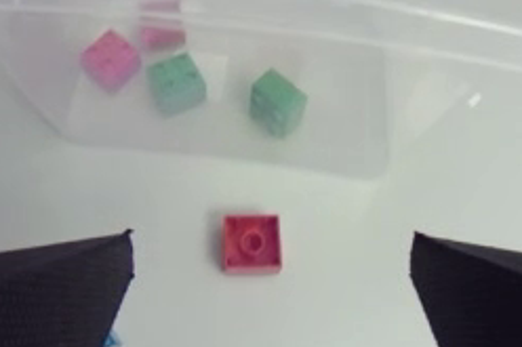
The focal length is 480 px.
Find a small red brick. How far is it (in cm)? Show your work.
Pixel: (249, 242)
Edges: (222, 243), (280, 243)
Size in the image = 280 − 222 = 58 px
True size ≈ 3.4 cm
Depth = focal length × true size / size in the image = 480 × 3.4 / 58 = 28.1 cm
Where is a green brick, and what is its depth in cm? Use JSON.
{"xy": [278, 101], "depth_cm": 23.2}
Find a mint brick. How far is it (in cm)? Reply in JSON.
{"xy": [177, 85], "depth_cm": 22.8}
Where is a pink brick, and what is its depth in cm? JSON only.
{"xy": [110, 62], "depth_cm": 21.4}
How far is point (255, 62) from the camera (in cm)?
20.0
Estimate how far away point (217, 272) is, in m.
0.273
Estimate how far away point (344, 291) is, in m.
0.274
